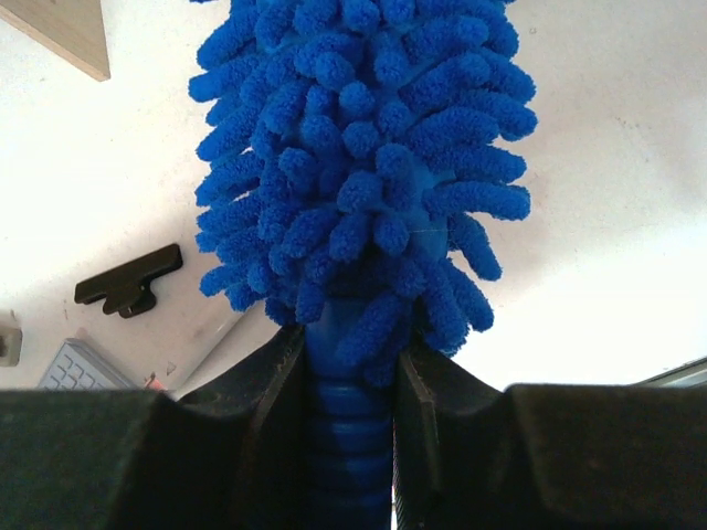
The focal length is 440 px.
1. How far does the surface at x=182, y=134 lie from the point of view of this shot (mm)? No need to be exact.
363 millimetres
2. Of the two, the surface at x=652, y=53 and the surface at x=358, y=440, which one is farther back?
The surface at x=652, y=53
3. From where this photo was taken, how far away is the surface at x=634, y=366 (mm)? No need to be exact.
280 millimetres
